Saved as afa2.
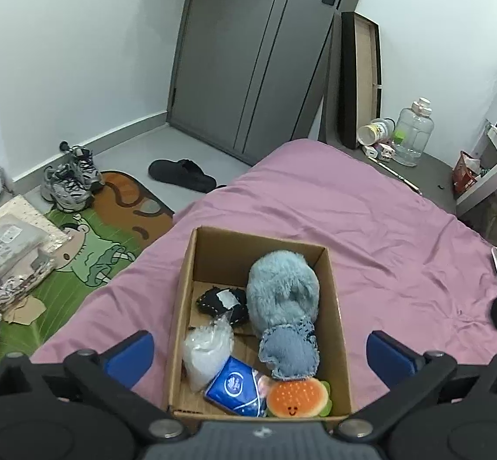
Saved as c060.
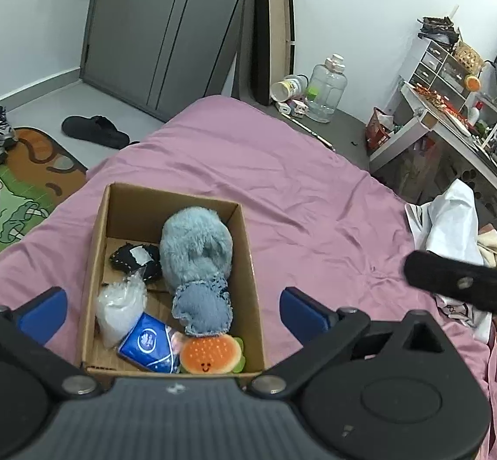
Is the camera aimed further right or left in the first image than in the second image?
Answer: Left
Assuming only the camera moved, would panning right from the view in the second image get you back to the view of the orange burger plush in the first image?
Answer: No
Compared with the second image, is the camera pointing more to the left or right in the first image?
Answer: Left
